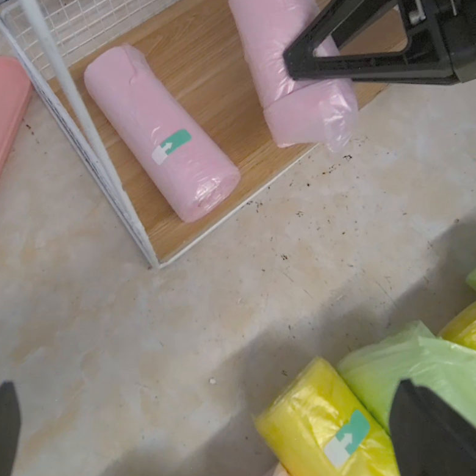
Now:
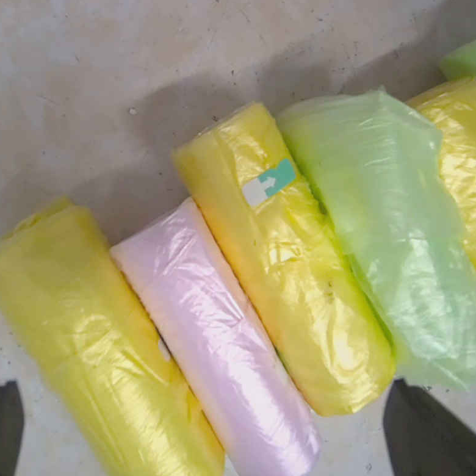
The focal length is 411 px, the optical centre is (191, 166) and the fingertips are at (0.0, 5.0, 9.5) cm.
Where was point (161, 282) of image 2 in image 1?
out of view
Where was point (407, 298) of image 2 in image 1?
out of view
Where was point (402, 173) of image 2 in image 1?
[464, 411]
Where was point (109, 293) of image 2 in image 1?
out of view
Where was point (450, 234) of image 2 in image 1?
out of view
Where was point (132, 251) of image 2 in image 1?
out of view
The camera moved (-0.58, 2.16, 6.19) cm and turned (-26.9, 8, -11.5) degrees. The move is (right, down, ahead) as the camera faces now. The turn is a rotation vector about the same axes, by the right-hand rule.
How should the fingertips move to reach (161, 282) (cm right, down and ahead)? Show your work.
Match in image 1: out of view, so can't triangulate
Depth ≈ 17.9 cm
Right of the camera ≈ -1.3 cm
Down from the camera ≈ 4.7 cm
From the fingertips = (right, down, depth) - fingertips = (-1.3, 4.7, 17.9) - (0.0, 5.0, 9.5) = (-1.3, -0.3, 8.4) cm
Between the fingers? no
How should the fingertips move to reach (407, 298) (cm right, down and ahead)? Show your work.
Match in image 1: out of view, so can't triangulate
Depth ≈ 17.4 cm
Right of the camera ≈ 9.1 cm
Down from the camera ≈ 5.2 cm
From the fingertips = (right, down, depth) - fingertips = (9.1, 5.2, 17.4) - (0.0, 5.0, 9.5) = (9.1, 0.2, 7.9) cm
Between the fingers? no
